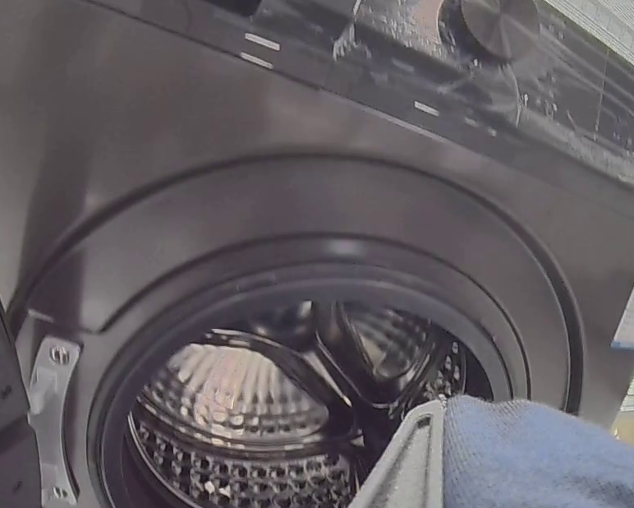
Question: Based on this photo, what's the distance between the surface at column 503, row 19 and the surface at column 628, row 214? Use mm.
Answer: approximately 199 mm

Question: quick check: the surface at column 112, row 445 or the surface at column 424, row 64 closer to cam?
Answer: the surface at column 424, row 64

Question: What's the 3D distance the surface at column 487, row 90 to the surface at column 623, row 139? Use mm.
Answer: approximately 132 mm

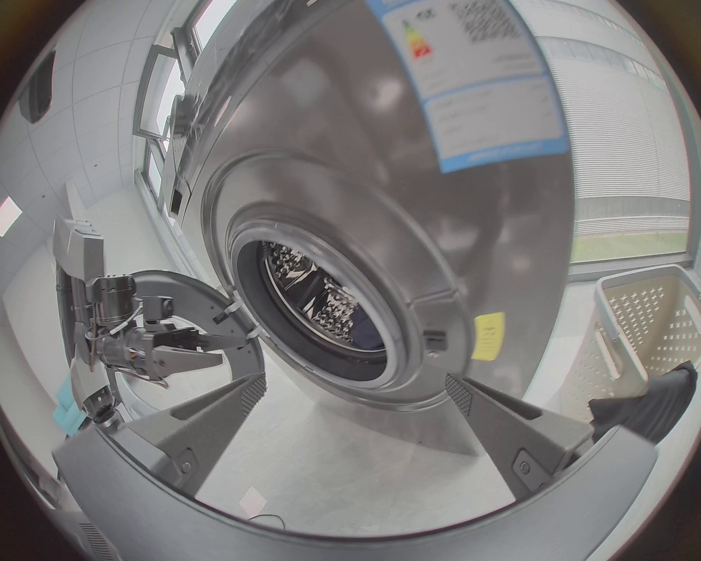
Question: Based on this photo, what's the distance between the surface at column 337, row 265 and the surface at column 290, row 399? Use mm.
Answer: approximately 790 mm

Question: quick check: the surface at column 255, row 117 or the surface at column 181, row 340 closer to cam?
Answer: the surface at column 255, row 117

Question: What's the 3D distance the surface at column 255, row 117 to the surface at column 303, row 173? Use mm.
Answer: approximately 61 mm

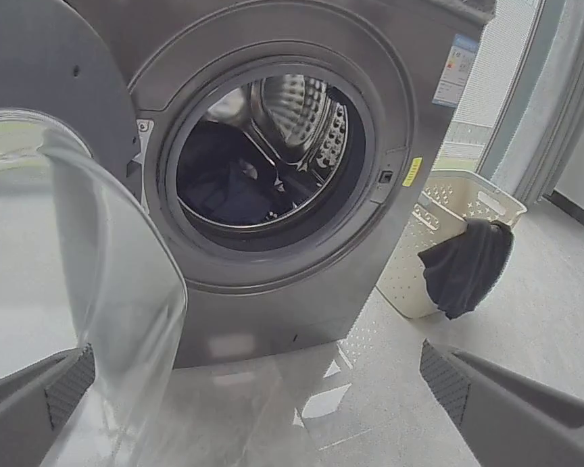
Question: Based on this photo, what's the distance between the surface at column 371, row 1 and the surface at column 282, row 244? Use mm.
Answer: approximately 388 mm

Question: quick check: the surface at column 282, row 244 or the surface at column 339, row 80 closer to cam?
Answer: the surface at column 339, row 80

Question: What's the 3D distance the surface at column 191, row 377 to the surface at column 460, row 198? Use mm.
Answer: approximately 979 mm

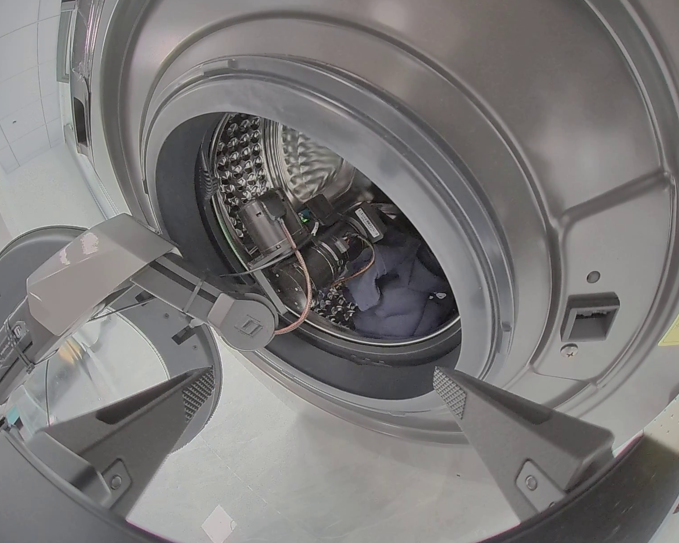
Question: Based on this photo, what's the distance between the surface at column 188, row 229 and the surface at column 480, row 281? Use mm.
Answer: approximately 280 mm

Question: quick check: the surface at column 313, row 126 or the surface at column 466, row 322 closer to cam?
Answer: the surface at column 313, row 126

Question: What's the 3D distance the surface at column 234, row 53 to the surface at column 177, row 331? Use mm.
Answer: approximately 330 mm

